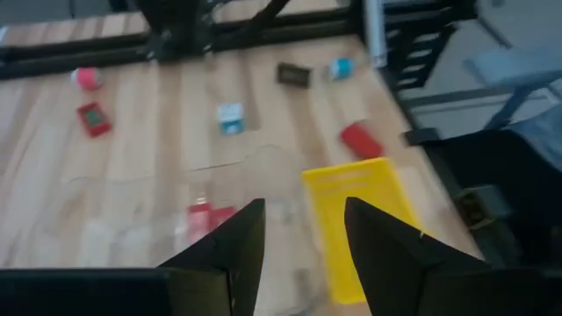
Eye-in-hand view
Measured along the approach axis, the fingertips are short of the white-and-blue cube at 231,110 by 346 mm.
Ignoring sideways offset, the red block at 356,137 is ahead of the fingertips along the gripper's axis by 332 mm.
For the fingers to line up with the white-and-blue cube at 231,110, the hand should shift 91 mm left.
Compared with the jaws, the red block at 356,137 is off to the right.
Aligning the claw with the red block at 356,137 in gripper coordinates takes 102 mm right and 61 mm down.
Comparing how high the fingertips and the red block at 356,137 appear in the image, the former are lower.
